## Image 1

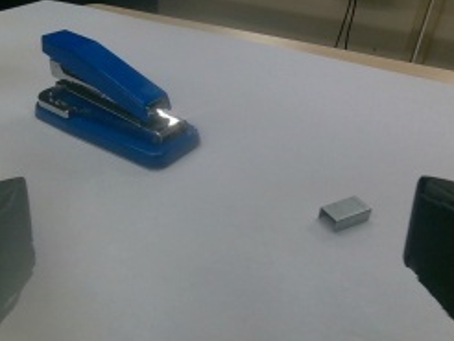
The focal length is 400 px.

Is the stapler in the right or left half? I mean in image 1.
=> left
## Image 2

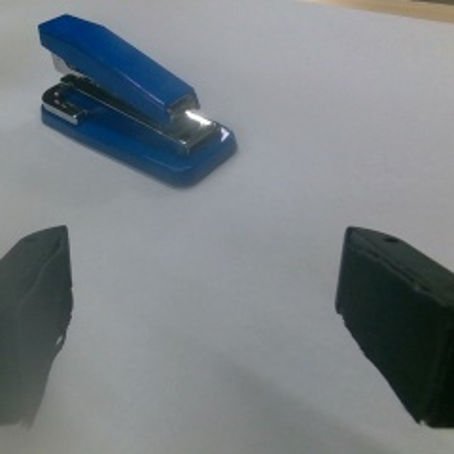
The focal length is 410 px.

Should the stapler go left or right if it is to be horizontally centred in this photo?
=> right
